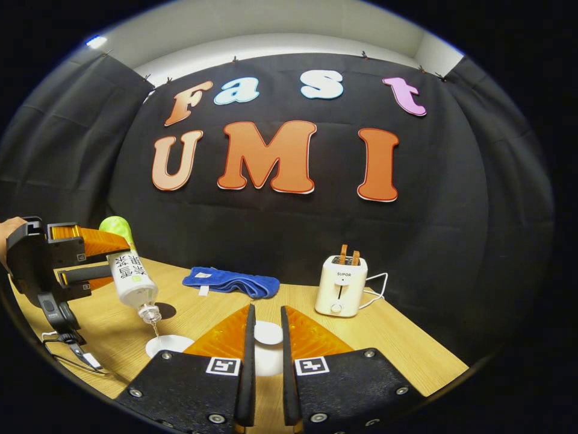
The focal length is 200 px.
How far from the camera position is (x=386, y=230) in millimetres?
576

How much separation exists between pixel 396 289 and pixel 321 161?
0.575 meters

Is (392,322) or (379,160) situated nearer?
(392,322)

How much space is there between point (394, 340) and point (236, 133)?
0.893m

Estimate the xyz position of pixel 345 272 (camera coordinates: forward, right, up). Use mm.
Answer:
(423, 138, -146)

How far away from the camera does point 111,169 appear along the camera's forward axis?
0.752 m

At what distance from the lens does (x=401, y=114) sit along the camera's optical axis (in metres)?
0.550

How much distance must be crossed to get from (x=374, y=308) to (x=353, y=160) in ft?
1.729

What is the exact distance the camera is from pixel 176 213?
0.697 metres

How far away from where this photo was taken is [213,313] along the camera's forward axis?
1.324ft

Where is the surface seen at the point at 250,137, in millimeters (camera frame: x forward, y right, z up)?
(659, -139, 343)

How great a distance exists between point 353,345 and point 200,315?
0.366 metres

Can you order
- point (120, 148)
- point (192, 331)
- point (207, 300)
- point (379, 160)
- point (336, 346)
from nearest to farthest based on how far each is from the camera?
point (336, 346), point (192, 331), point (207, 300), point (379, 160), point (120, 148)

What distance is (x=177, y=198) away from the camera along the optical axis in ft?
2.292

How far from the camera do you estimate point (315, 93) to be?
0.630 metres

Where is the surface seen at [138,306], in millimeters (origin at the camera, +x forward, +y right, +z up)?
(166, -196, -136)

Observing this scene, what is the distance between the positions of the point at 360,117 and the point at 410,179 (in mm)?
311

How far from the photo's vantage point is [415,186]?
538mm

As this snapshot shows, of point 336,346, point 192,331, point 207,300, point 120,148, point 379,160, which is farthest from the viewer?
point 120,148

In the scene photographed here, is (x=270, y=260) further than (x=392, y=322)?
Yes

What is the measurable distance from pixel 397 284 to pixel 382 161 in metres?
0.484

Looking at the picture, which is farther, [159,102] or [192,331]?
[159,102]

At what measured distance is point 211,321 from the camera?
1.181ft
